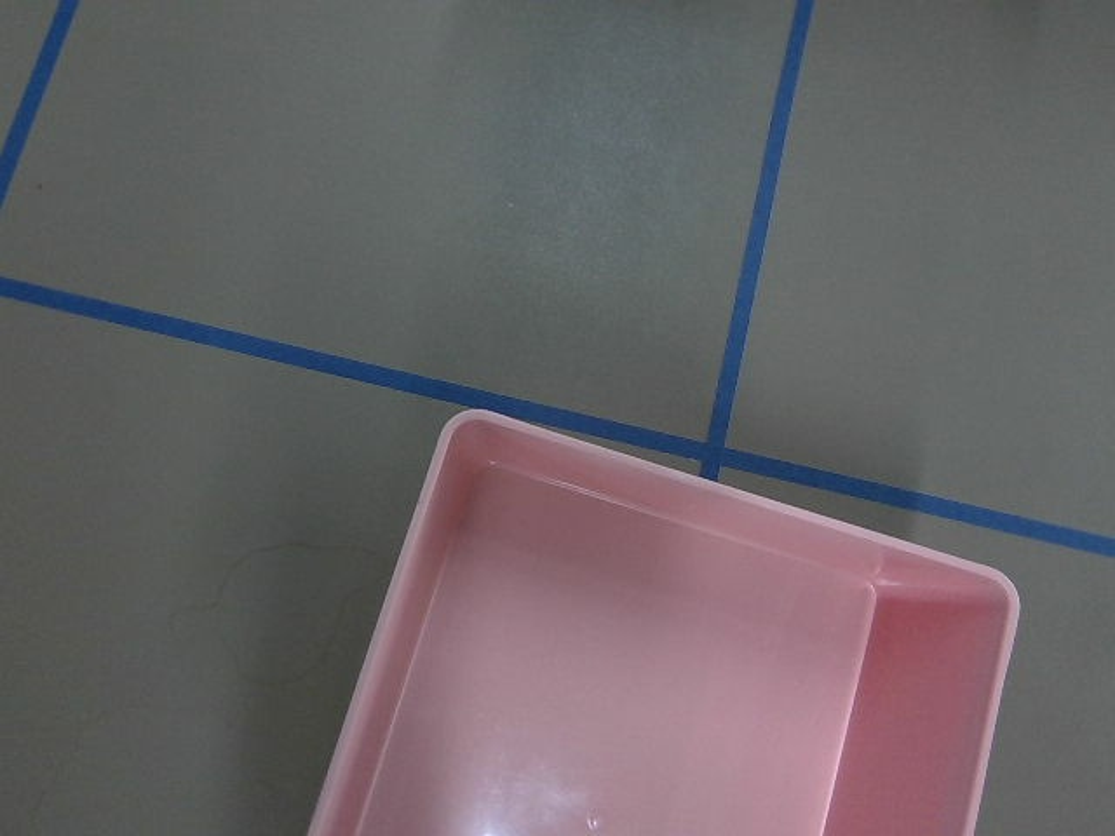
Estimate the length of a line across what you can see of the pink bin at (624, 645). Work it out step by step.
True size: about 24.6 cm
Edges: (381, 618), (978, 803)
Size in pixels = sqrt((978 - 381)^2 + (803 - 618)^2) = 625 px
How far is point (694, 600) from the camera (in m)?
0.417
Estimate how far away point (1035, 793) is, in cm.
41.7
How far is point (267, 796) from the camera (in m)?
0.392
